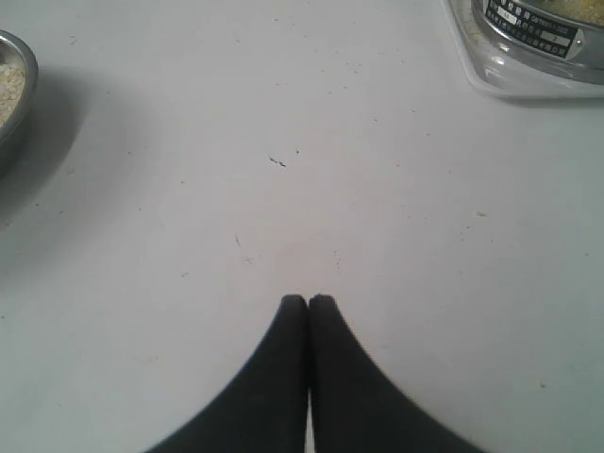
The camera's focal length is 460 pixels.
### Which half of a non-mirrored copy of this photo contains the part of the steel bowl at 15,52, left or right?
Left.

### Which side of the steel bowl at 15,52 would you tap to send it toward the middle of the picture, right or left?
Left.

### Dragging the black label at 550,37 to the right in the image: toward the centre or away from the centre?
Away from the centre.

